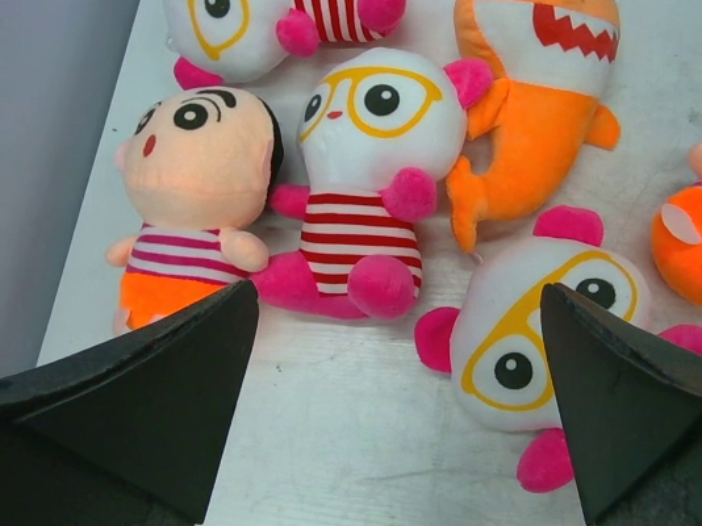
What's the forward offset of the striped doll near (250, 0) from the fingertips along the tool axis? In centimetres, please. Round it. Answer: 28 cm.
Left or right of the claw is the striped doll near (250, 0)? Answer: Left.
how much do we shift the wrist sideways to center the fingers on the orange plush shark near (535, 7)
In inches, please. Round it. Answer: Right 3 in.
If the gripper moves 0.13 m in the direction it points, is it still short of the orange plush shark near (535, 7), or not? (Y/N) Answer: Y.
